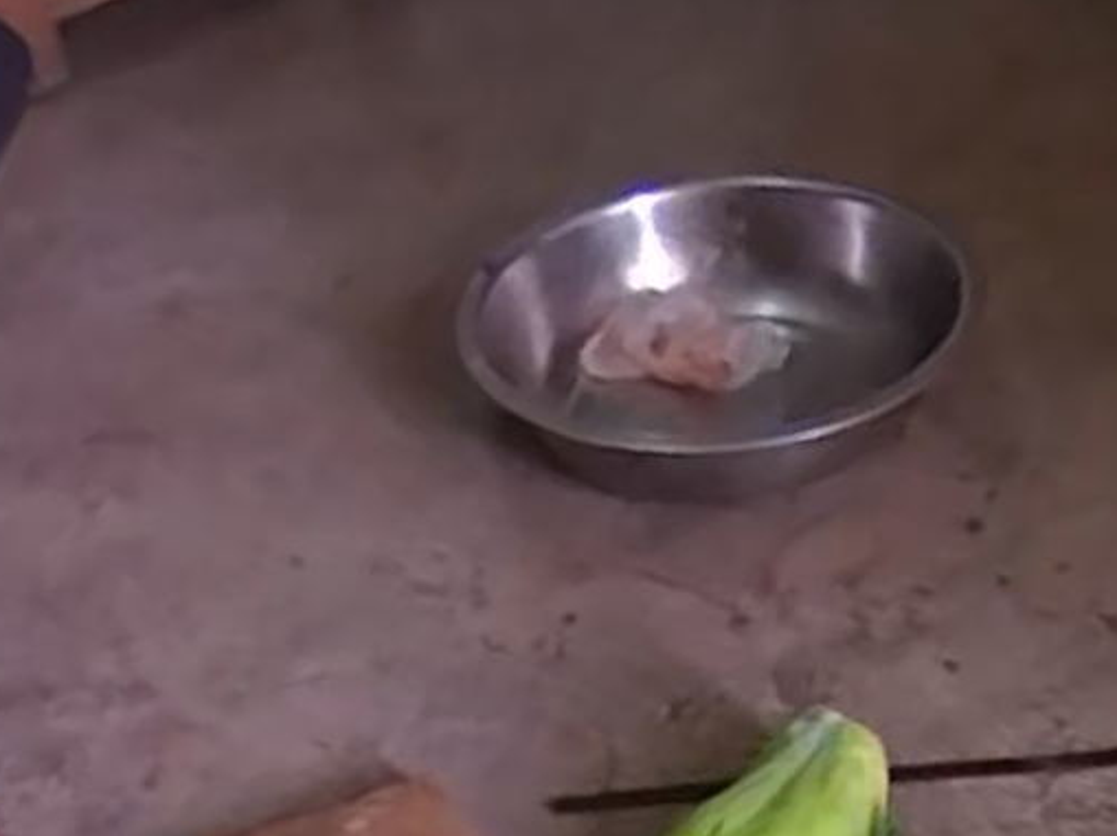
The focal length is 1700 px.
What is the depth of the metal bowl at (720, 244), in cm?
86.8
